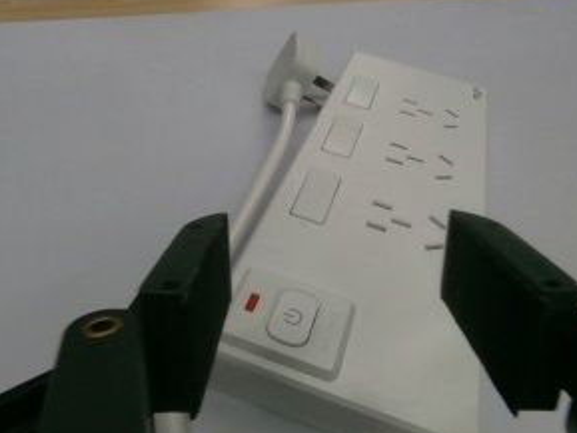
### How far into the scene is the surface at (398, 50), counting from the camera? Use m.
approx. 0.335 m

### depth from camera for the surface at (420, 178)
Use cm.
approx. 19.4 cm

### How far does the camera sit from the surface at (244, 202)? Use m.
approx. 0.189 m

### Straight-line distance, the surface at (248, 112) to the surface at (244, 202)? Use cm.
approx. 8.5 cm

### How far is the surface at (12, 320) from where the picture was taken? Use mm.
approx. 152 mm

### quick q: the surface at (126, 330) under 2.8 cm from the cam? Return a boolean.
false

